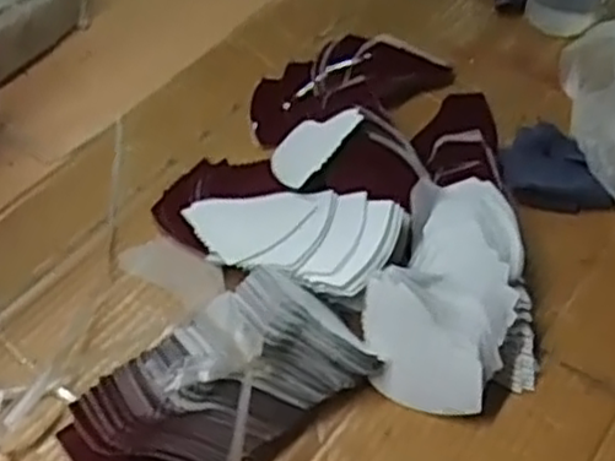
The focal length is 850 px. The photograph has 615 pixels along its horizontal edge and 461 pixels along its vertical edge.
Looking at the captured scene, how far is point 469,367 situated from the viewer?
57.4cm

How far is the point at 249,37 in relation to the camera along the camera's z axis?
78.1 cm

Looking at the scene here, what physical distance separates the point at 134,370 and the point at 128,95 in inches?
15.02

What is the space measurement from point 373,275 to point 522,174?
191 millimetres

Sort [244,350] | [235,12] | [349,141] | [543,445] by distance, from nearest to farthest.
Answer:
[244,350], [543,445], [349,141], [235,12]

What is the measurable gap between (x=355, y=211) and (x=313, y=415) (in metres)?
0.15

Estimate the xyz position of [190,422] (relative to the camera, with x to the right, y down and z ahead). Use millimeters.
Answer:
(-73, 121, 530)

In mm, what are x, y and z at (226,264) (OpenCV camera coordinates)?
(-60, 25, 627)

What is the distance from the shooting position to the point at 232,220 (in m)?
0.65

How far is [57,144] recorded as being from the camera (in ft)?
2.54

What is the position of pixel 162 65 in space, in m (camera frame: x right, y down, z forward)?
(-0.145, -0.166, 0.847)

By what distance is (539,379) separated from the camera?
599mm

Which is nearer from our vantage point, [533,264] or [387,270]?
[387,270]

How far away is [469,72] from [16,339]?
0.47 metres

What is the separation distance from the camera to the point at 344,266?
0.60m

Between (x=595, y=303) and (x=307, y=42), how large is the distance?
372 millimetres

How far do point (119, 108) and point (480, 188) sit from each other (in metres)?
0.37

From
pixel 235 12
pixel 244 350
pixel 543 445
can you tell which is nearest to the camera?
pixel 244 350

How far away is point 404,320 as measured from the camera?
57.9 centimetres

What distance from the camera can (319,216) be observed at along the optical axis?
63.1 centimetres

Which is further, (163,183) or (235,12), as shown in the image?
(235,12)

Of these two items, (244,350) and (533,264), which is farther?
(533,264)

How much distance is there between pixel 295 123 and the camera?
709 millimetres
